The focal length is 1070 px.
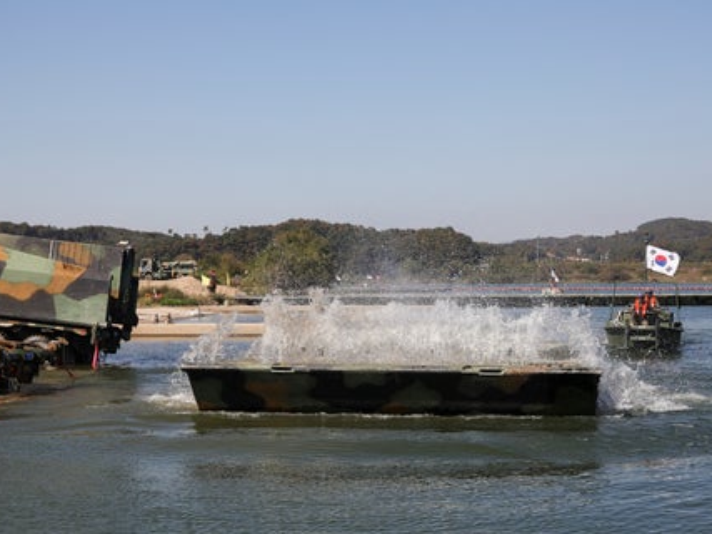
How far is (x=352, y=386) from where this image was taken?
55.6ft

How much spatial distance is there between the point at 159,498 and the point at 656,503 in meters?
5.52

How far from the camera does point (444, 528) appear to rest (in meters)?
10.8

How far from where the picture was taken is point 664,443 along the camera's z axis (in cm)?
1549

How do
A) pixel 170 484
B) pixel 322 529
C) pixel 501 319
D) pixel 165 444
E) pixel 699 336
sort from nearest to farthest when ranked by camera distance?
pixel 322 529, pixel 170 484, pixel 165 444, pixel 501 319, pixel 699 336

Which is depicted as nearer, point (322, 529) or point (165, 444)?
point (322, 529)

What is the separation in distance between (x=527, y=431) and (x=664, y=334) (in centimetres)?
1973

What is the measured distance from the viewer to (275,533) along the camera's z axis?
10569 mm

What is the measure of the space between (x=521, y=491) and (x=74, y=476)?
17.8ft

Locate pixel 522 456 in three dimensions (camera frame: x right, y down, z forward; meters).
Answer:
(2.23, 2.54, 14.44)

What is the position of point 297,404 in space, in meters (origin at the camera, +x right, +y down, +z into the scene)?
(-0.94, 2.22, 17.26)

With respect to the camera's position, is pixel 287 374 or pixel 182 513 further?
pixel 287 374

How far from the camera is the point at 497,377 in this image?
651 inches

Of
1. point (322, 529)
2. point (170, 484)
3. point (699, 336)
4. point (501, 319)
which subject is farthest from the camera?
point (699, 336)

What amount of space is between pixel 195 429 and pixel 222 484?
3840 mm

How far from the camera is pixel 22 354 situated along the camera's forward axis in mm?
19505

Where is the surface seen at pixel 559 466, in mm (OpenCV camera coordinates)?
(2614, 2562, 13853)

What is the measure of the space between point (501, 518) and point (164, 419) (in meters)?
7.94

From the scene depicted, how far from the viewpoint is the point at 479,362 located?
17.7 m

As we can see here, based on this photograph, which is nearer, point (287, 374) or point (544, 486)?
point (544, 486)

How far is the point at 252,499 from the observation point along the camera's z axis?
12.0 m

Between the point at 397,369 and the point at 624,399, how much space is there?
496cm

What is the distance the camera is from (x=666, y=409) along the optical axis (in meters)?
18.5
